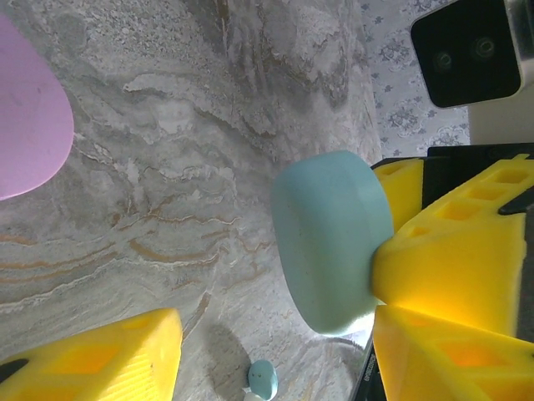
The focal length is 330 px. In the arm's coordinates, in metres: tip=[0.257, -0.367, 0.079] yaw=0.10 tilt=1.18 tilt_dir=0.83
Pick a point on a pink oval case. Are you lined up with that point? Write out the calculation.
Pink oval case: at (36, 113)
Going straight down, the gripper lands at: (131, 311)
Error right in the image ≈ -0.052 m
Error up in the image ≈ 0.051 m
Image right, in the arm's axes = (cos(yaw), sin(yaw)) = (cos(0.10), sin(0.10)) = (0.995, 0.100)
Image up, in the arm's axes = (-sin(yaw), cos(yaw)) = (-0.100, 0.995)
Move = error right · image right + error up · image up = -0.052 · (0.995, 0.100) + 0.051 · (-0.100, 0.995) = (-0.057, 0.046) m
Target = tip + move = (0.257, -0.367) + (-0.057, 0.046) = (0.200, -0.321) m
Length of the move = √((-0.057)² + 0.046²) = 0.073 m
Lined up (within 0.02 m)? 0.073 ≥ 0.02, so no
